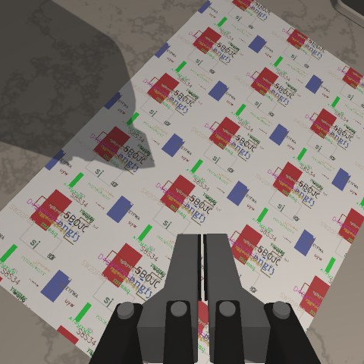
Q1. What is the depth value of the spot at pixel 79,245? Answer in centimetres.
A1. 16.4

